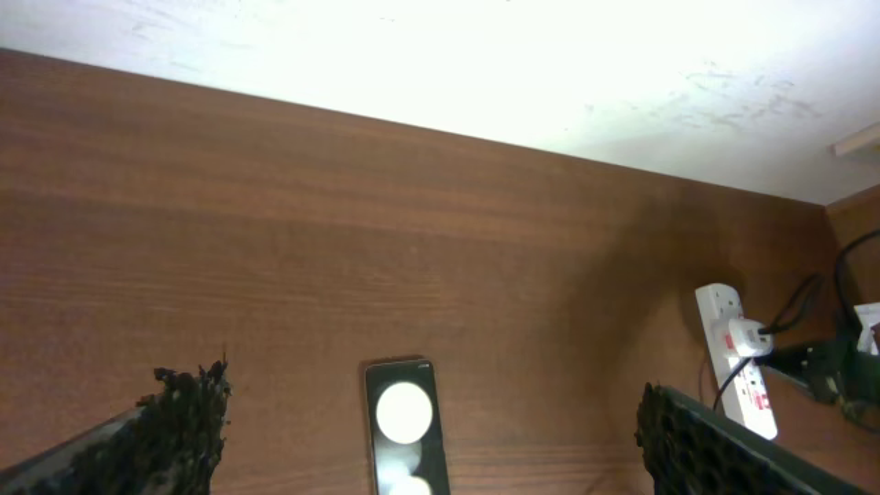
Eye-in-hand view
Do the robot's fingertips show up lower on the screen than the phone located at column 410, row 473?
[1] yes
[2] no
[2] no
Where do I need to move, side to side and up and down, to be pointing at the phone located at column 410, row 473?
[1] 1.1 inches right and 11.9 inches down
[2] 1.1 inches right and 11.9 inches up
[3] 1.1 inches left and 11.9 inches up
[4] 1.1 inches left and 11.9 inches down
[4] 1.1 inches left and 11.9 inches down
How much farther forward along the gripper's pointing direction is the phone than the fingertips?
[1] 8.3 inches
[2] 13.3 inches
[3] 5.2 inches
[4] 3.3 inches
[1] 8.3 inches
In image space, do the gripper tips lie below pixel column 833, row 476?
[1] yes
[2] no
[2] no
